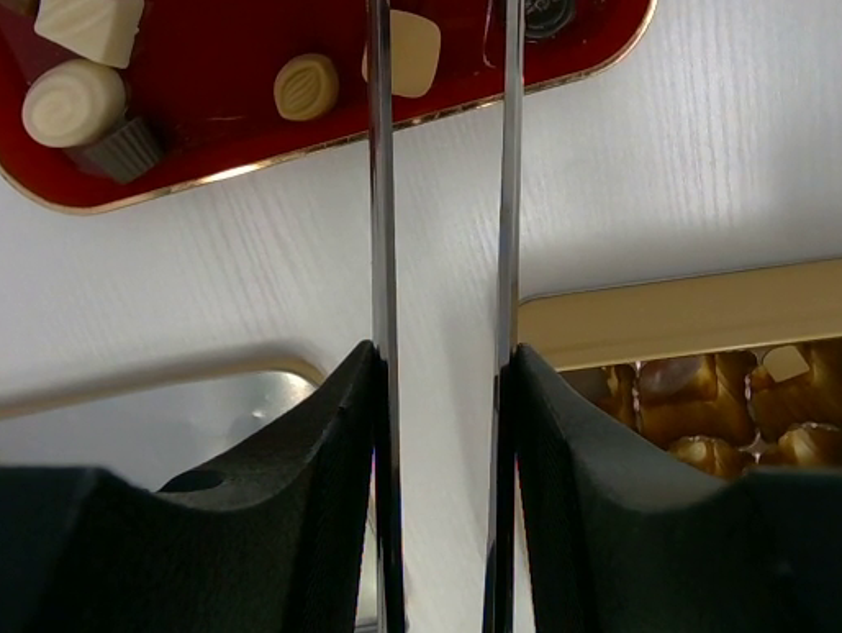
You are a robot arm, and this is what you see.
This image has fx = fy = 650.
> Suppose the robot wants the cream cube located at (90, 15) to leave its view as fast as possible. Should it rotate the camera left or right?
Right
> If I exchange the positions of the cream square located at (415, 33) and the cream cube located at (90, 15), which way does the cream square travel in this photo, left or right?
Left
